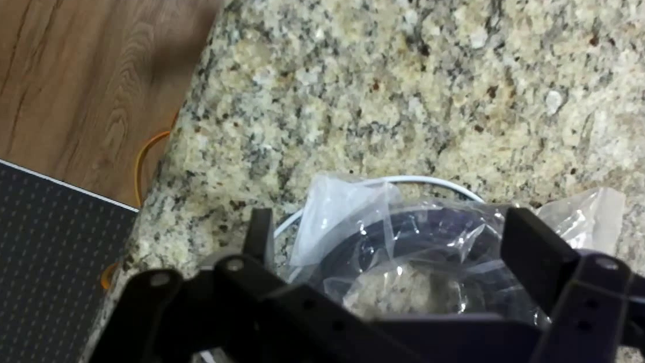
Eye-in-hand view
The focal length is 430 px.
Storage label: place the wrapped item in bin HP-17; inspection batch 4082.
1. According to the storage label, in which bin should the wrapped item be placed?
The wrapped item should be placed in bin HP-17.
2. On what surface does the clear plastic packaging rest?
On the speckled stone worktop.
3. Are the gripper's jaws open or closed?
Open.
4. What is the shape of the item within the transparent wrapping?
Round, like a ring.
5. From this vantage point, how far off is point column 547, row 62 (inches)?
9.0 in.
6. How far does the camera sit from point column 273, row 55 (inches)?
8.1 in.
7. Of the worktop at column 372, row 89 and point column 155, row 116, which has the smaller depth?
The worktop at column 372, row 89, by the look of it.
